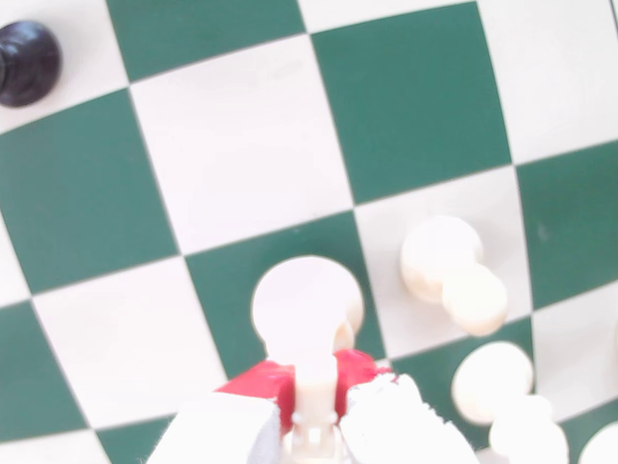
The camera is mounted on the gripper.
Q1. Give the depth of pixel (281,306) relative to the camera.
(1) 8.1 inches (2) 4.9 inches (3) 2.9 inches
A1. (2) 4.9 inches

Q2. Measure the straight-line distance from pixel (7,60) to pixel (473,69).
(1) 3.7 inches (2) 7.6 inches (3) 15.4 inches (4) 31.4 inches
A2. (1) 3.7 inches

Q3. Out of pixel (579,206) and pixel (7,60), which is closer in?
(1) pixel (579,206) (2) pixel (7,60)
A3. (2) pixel (7,60)

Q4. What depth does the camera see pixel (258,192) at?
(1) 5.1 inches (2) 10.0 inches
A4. (1) 5.1 inches

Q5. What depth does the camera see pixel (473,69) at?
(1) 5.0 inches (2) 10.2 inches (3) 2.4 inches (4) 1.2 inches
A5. (1) 5.0 inches

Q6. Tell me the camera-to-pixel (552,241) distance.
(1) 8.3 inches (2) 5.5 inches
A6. (2) 5.5 inches

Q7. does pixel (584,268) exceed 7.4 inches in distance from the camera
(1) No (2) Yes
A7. (1) No

